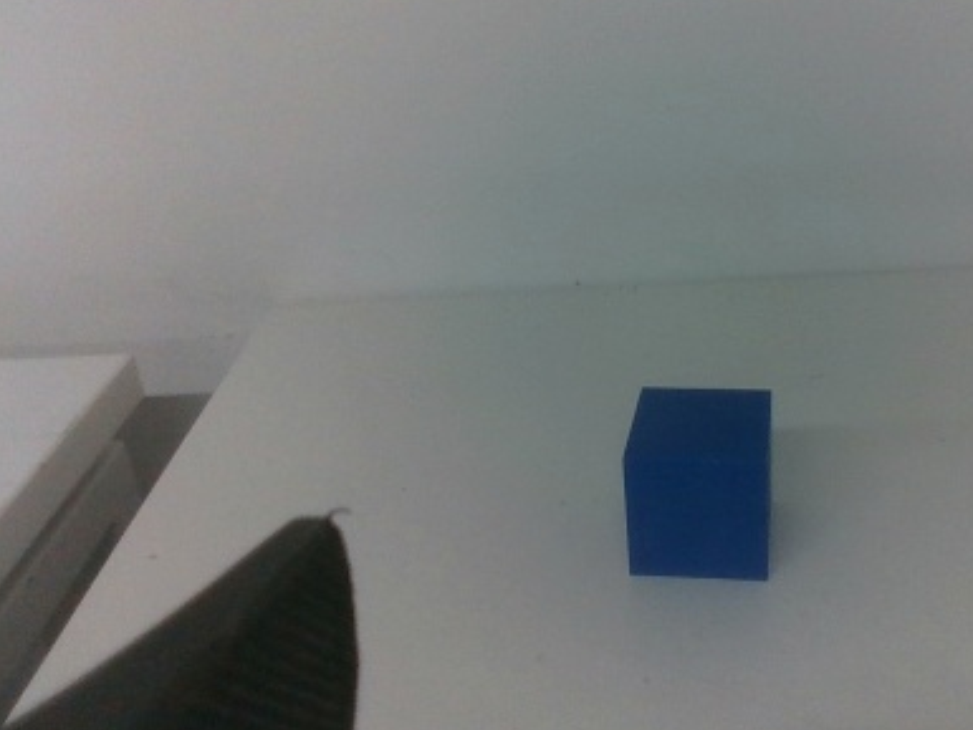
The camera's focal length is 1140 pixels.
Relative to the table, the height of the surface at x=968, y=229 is two centimetres.
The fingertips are nineteen centimetres off the table.
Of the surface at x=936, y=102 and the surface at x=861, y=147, the surface at x=936, y=102 is higher.
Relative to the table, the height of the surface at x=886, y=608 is zero centimetres.
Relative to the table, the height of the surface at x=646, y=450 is five centimetres.
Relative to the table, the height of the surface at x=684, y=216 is four centimetres.
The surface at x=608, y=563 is zero centimetres above the table.
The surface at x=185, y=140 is nine centimetres above the table.
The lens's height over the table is twenty-seven centimetres.
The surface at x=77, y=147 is nine centimetres above the table.
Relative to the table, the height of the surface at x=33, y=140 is ten centimetres.
